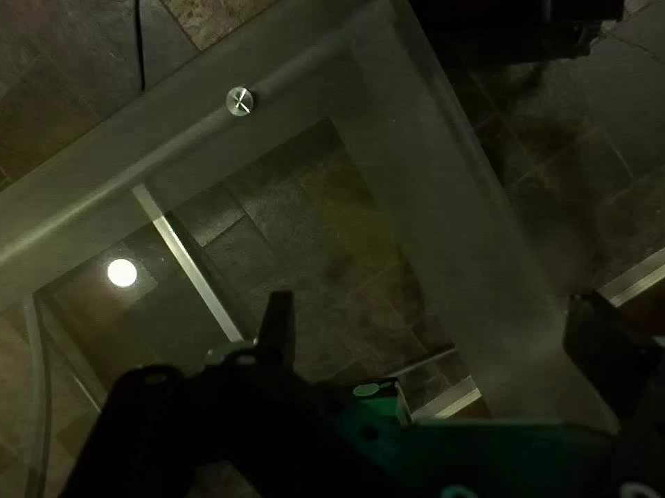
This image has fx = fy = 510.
Which is the more distant of point (376, 43) and point (45, 176)?
Answer:
point (45, 176)
Which is the more distant of point (595, 226) and point (575, 393)?
Answer:
point (595, 226)
Which is the more distant of point (578, 329) and point (642, 71)?
Answer:
point (642, 71)
How far away from the viewer does point (438, 348) sit?
Answer:
126.2 centimetres
